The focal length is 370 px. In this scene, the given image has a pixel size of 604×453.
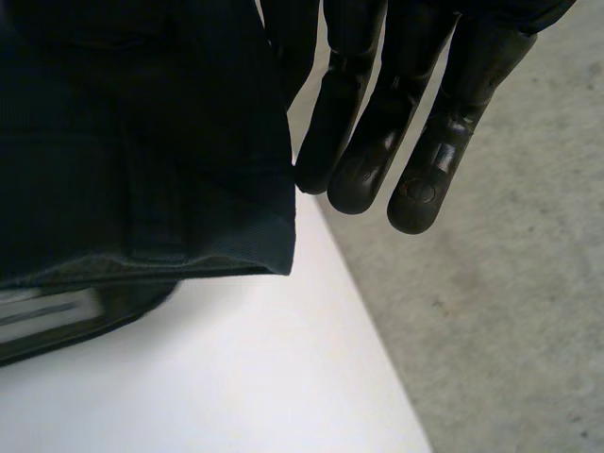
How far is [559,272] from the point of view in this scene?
49.2 cm

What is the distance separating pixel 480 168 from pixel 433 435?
423mm

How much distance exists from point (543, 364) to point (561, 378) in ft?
0.090

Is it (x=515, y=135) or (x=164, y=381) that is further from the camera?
(x=515, y=135)

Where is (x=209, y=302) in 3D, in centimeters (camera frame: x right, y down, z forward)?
(-9.2, 8.1, 38.1)

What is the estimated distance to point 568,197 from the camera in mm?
478

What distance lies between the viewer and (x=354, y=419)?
48.8cm

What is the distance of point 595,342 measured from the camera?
1.596 ft

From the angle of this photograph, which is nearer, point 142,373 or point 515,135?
point 142,373

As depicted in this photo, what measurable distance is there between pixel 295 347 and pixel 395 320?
207 millimetres

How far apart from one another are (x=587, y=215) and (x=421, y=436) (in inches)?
16.47

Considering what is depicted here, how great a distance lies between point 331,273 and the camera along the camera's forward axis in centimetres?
56.4

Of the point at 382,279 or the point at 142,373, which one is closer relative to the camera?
the point at 142,373

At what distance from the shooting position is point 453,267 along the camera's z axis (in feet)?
1.784

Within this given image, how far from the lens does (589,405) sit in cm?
49.9

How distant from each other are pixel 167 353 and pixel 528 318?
474mm

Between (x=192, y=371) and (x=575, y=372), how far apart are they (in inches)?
19.81

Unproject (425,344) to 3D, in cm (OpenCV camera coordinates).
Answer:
(19.6, 18.8, 57.4)

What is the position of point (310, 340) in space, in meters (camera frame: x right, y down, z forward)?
(0.016, 0.150, 0.477)

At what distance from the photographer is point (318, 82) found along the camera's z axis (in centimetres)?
58.6

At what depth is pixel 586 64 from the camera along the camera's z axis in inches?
17.88
